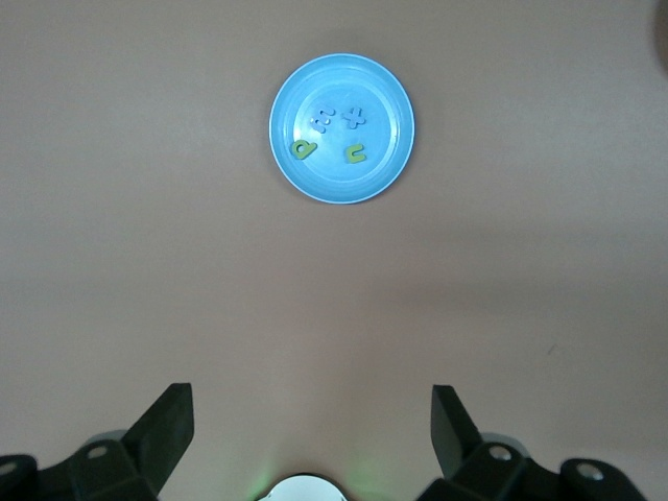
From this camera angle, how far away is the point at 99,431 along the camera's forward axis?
27.33 inches

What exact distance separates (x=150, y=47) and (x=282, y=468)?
0.694 metres

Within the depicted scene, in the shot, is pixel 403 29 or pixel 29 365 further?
pixel 29 365

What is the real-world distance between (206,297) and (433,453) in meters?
0.458

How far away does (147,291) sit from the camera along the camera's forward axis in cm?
63.9

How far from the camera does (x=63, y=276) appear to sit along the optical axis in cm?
63.9

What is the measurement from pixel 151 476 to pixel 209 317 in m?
0.543

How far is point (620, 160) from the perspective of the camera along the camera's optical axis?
22.55 inches

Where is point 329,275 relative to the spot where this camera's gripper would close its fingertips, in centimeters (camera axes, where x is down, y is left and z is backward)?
(-3.1, 0.2, -45.8)

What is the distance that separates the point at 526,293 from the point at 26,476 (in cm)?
63.6

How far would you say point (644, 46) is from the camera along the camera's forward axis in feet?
1.777

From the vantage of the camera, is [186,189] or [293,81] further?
[186,189]

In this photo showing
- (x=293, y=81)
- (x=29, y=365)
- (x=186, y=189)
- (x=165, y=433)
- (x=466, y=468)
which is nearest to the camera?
(x=466, y=468)

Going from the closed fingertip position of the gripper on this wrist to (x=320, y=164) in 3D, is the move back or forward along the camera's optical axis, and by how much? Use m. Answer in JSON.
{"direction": "forward", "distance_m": 0.420}

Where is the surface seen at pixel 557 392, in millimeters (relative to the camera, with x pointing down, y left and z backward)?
(223, -356, -648)

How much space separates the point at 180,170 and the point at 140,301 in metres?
0.219

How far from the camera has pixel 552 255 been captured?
0.604 metres

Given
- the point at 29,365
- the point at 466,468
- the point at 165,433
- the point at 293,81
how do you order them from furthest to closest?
1. the point at 29,365
2. the point at 293,81
3. the point at 165,433
4. the point at 466,468

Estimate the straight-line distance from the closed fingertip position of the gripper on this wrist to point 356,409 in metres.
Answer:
0.541

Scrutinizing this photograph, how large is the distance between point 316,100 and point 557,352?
0.533 m

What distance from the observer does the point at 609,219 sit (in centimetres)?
59.0

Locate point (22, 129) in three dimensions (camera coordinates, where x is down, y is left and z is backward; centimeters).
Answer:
(-18.5, 46.7, -59.4)

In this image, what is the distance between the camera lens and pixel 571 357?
0.636 m

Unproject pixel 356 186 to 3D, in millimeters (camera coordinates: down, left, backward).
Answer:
(-99, -27, -583)

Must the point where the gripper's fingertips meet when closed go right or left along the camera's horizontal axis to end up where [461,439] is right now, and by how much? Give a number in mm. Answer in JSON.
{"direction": "right", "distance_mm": 46}

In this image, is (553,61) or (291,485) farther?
(291,485)

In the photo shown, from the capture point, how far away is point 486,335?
2.077 feet
